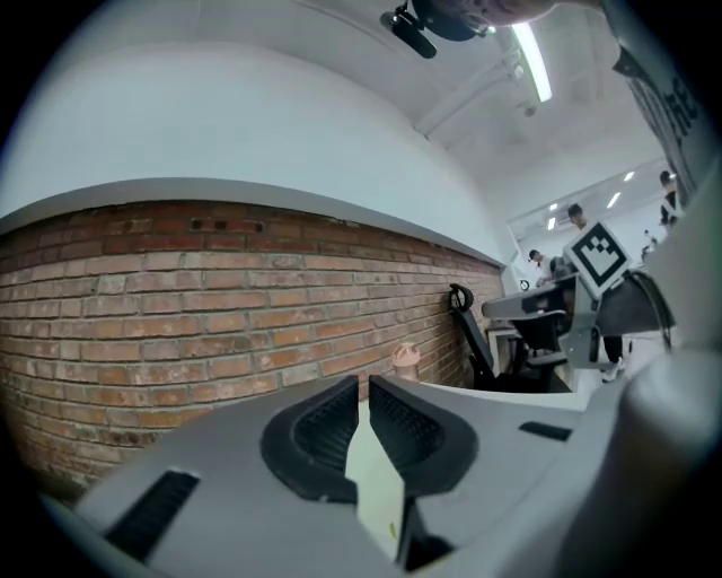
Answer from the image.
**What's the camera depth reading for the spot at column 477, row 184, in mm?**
Approximately 2330 mm.

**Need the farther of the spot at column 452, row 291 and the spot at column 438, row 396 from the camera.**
The spot at column 452, row 291.

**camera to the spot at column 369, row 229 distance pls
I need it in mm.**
Approximately 750 mm.

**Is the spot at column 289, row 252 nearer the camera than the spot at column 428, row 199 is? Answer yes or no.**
Yes.

